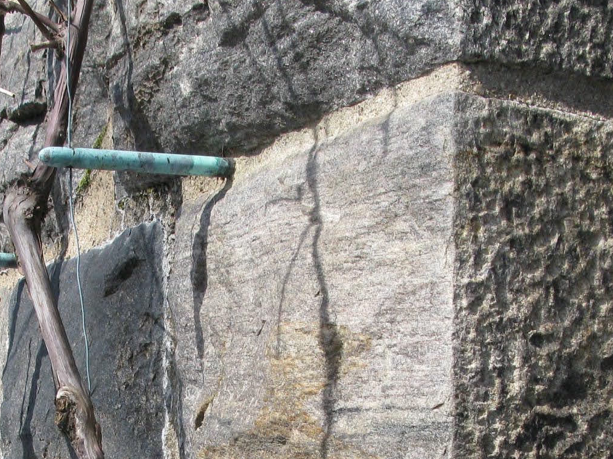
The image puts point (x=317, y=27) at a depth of 141 cm.
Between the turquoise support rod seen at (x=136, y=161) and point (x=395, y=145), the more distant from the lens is the turquoise support rod seen at (x=136, y=161).
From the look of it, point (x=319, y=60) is 141 cm from the camera.
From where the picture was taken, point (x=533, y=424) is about 132 cm away.
